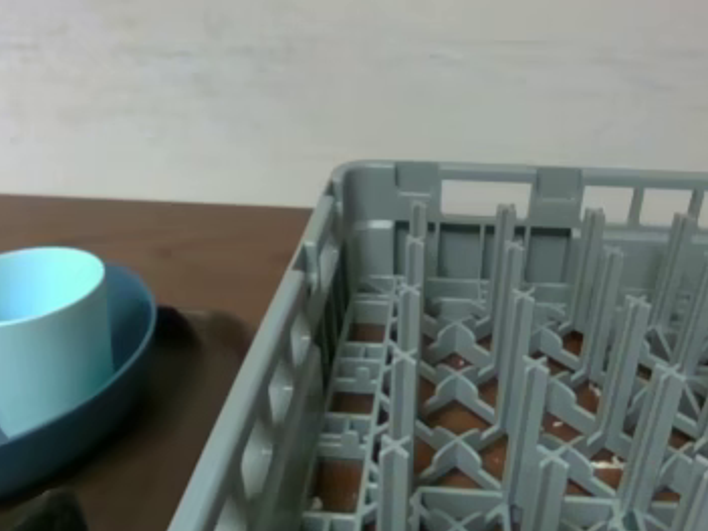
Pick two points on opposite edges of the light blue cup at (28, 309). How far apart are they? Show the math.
Real size ≈ 8.6 cm
Opposite edges: (1, 255), (75, 404)
Size in the image = √((75 - 1)² + (404 - 255)²) = 166 px
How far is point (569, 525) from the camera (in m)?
0.280
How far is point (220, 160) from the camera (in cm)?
60.4
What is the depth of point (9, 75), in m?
0.584
